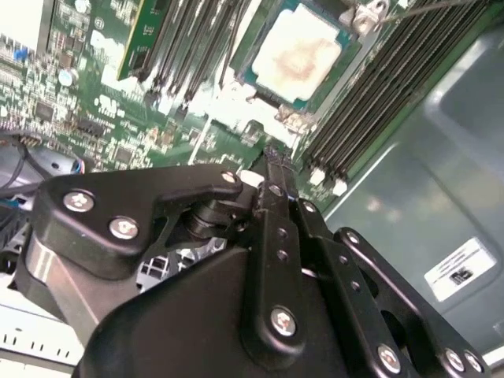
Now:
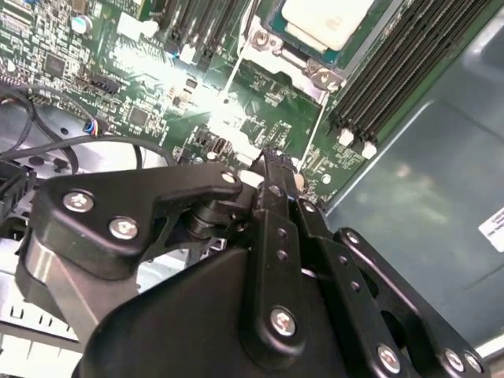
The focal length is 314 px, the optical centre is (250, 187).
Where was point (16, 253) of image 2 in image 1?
[8, 285]
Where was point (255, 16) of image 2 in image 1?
[228, 70]
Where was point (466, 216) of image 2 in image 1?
[417, 263]
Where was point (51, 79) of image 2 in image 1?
[41, 123]
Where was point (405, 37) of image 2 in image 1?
[370, 86]
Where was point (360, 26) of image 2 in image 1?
[327, 77]
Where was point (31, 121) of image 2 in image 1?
[22, 160]
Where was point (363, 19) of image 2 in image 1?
[329, 71]
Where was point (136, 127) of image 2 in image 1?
[122, 164]
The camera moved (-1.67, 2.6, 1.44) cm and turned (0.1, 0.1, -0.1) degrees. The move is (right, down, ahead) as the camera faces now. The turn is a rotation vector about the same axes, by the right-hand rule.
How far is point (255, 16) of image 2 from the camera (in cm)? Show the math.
Same point in image 1: (228, 70)
Lens distortion: small
Corrected for the turn = (228, 70) rotated by (-0.1, -0.1, 0.1) degrees = (228, 71)
Shift in y = 71 - 16 = 55 px
Pixels from centre = 71 - 187 = -116 px
Depth = (focal length × move down - pixels from centre × move ahead) / shift = (314 × 2.6 - (-116) × 1.44) / 55 = (816.4 - (-167.04)) / 55 = 983.44 / 55 = 17.9 cm
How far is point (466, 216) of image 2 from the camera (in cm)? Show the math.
Same point in image 1: (417, 263)
Lens distortion: small
Corrected for the turn = (417, 263) rotated by (-0.1, -0.1, 0.1) degrees = (416, 264)
Shift in x = 416 - 466 = -50 px
Pixels from centre = 416 - 250 = 166 px
Depth = (focal length × move right - pixels from centre × move ahead) / shift = (314 × (-1.67) - 166 × 1.44) / (-50) = (-524.38 - 239.04) / (-50) = -763.42 / (-50) = 15.3 cm
